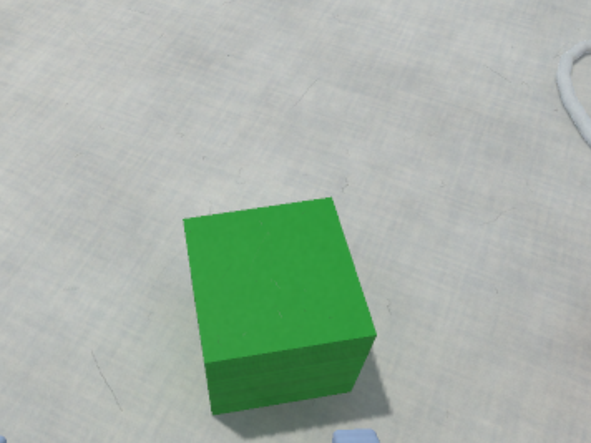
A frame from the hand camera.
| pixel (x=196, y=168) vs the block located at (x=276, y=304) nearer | the block located at (x=276, y=304) |
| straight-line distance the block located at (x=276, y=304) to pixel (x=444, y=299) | 86 millimetres |
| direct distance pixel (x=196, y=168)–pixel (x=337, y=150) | 63 millimetres |
